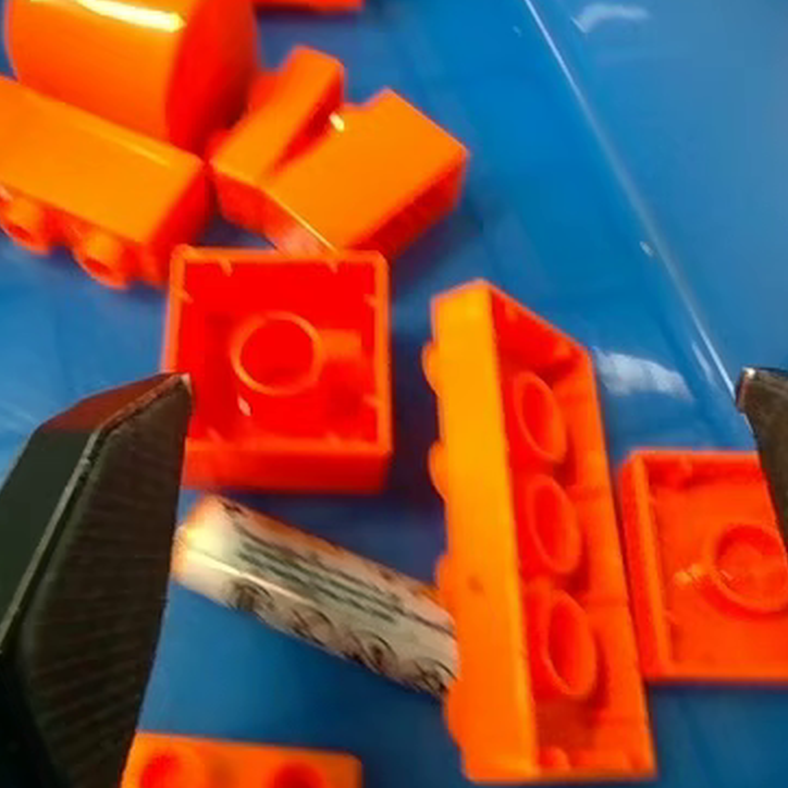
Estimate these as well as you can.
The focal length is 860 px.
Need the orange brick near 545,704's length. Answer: 2.5 in
